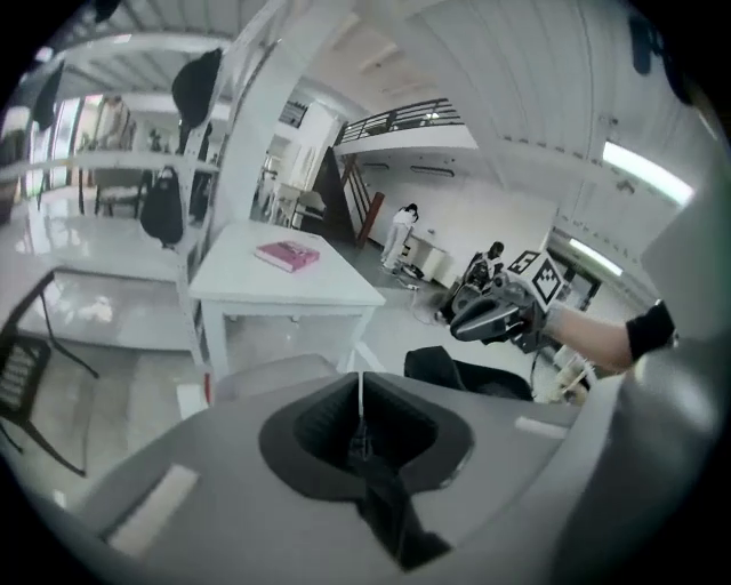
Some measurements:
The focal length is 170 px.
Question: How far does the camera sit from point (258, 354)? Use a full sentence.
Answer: The camera is separated from point (258, 354) by 1.0m.

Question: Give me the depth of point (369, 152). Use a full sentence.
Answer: From the lens, point (369, 152) is about 4.2m away.

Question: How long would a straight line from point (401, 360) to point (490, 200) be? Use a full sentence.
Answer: The real-world distance between point (401, 360) and point (490, 200) is approximately 3.5m.

